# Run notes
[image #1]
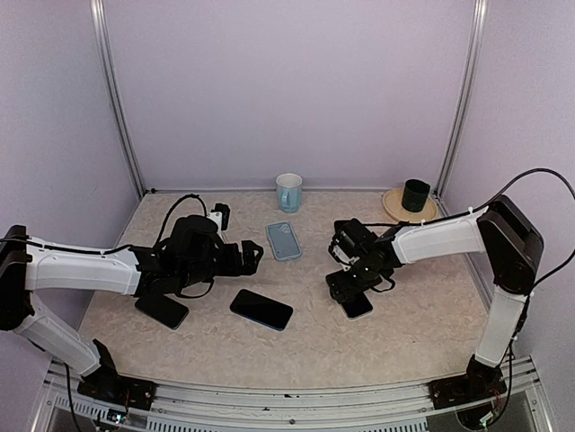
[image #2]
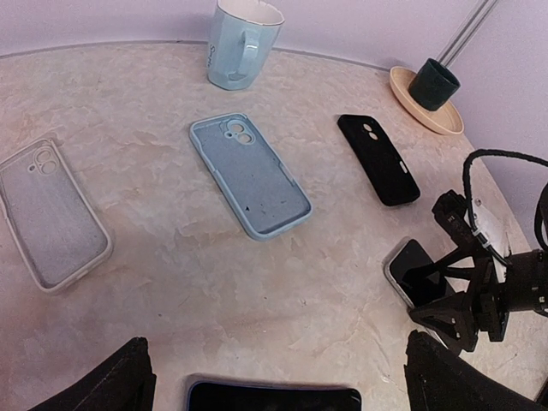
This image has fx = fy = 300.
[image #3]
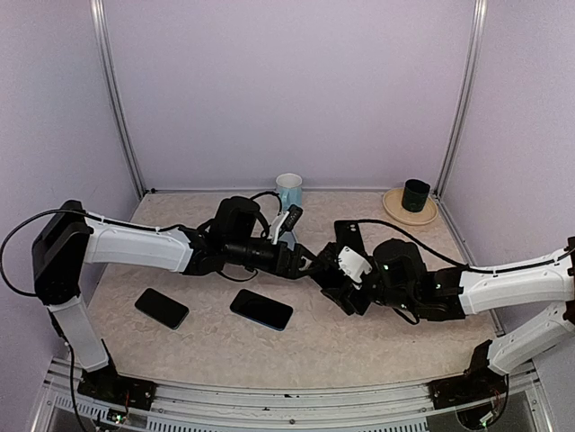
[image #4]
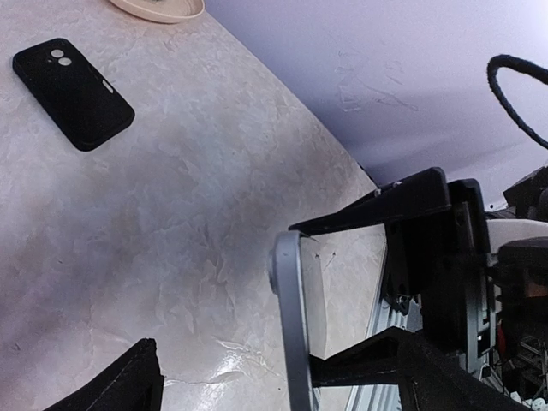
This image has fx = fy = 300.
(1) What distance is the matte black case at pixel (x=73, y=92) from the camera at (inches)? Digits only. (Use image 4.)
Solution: 9.6
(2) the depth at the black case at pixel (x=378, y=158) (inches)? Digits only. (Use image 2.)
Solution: 15.9
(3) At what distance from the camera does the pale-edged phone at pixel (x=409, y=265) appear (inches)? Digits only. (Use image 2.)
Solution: 12.6
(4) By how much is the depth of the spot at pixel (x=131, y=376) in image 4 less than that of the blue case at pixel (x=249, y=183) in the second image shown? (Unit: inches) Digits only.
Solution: 9.3
